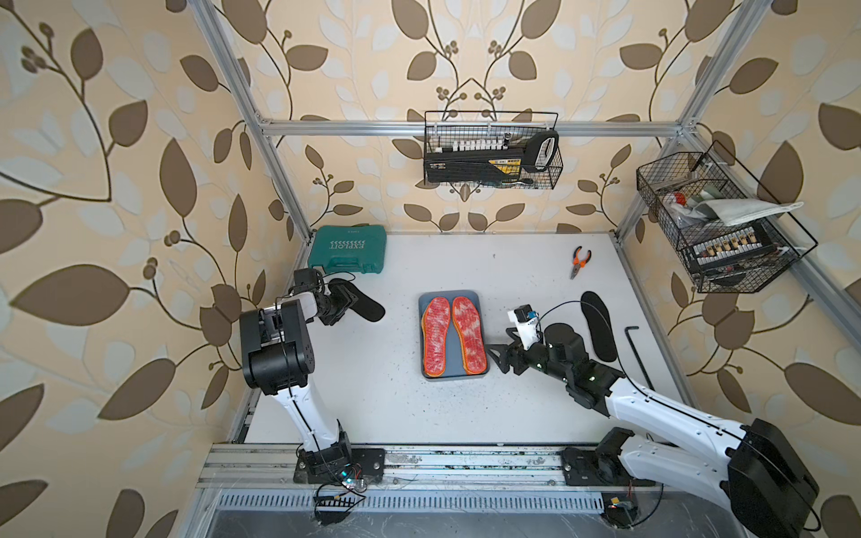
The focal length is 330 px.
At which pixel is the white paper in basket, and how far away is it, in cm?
(730, 211), 65.3 cm
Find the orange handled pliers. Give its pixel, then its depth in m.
(577, 263), 1.131 m
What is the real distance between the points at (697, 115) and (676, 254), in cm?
42.5
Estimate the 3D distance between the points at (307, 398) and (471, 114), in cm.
80.3
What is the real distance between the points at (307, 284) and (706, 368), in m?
1.062
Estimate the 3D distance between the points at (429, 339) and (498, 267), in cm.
35.8
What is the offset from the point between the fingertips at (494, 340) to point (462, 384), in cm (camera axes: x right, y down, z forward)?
-7.5, 13.3, 7.1
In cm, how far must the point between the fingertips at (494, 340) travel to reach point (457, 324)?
17.9
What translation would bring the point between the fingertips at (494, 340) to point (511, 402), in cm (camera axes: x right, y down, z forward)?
4.9, 16.9, 4.1
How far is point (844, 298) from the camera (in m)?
0.554
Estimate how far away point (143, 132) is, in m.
0.605
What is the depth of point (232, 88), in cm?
84.2
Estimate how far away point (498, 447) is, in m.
0.795
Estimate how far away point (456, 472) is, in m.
0.756
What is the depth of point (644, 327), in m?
1.008
